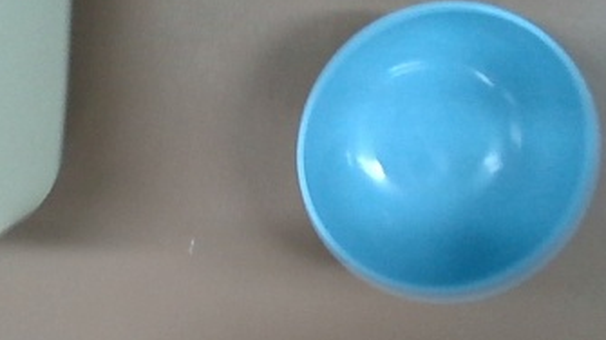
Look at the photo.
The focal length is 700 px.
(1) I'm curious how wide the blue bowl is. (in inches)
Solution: 5.4 inches or so.
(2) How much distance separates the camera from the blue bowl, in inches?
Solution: Looks like 13.7 inches.
